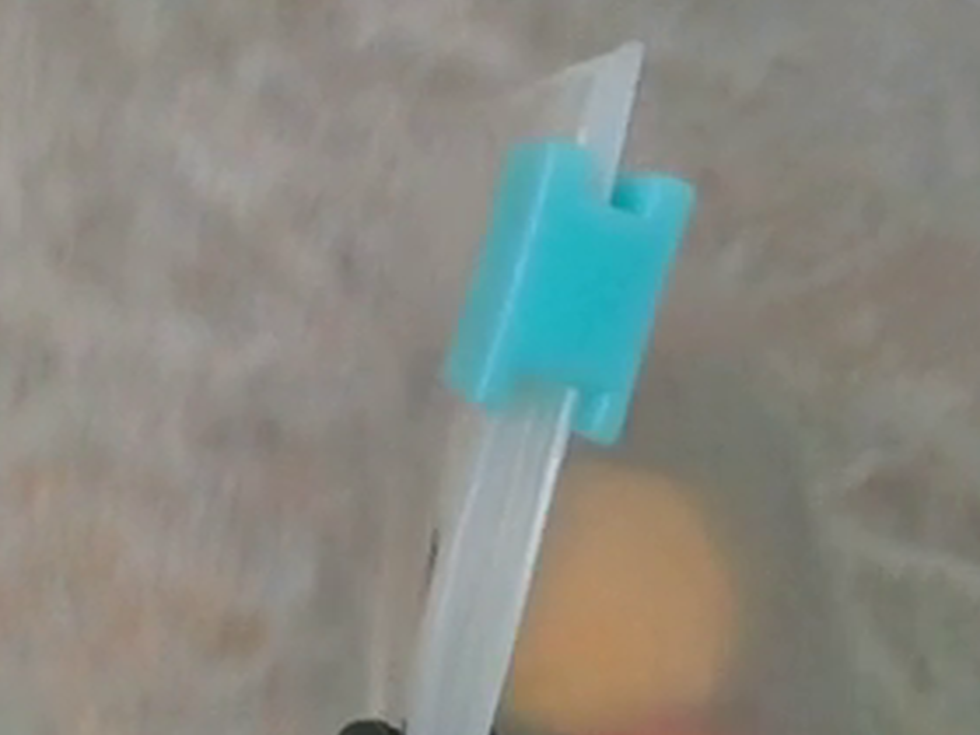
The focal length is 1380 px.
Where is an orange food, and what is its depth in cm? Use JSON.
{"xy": [635, 614], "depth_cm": 41.4}
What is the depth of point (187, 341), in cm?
43.3
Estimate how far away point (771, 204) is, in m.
0.484
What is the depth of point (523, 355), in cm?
8.2
